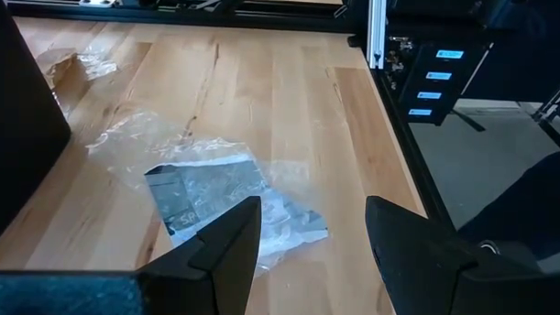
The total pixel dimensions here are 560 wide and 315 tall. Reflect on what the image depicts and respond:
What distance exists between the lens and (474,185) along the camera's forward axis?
1288 mm

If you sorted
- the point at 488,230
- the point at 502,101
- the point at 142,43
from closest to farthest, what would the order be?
1. the point at 142,43
2. the point at 488,230
3. the point at 502,101

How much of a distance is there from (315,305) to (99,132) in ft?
0.888

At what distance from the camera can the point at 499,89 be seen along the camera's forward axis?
1.624m

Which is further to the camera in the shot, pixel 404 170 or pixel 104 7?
pixel 104 7

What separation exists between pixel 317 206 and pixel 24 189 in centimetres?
24.5

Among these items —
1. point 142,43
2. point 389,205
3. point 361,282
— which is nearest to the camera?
point 389,205

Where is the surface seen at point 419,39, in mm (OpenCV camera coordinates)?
(241, -203, 504)

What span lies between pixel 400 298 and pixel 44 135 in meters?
0.312

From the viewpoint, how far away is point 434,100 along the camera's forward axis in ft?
1.902

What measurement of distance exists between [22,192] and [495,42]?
0.682 m

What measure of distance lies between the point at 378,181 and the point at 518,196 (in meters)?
0.557

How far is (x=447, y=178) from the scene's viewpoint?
131.1 cm

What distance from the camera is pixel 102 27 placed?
46.6 centimetres

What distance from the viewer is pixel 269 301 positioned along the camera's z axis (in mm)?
207

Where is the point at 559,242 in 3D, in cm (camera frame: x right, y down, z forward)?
(56.2, 17.0, 57.9)

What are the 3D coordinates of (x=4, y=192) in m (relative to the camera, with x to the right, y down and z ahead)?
(-0.209, 0.027, 0.226)

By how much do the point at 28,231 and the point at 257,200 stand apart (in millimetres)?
233

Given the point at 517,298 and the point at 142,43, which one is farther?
the point at 142,43

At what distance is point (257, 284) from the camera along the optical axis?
0.214m

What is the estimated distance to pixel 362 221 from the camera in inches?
10.02

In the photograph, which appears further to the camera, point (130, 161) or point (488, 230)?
point (488, 230)

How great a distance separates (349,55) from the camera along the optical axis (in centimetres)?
44.7
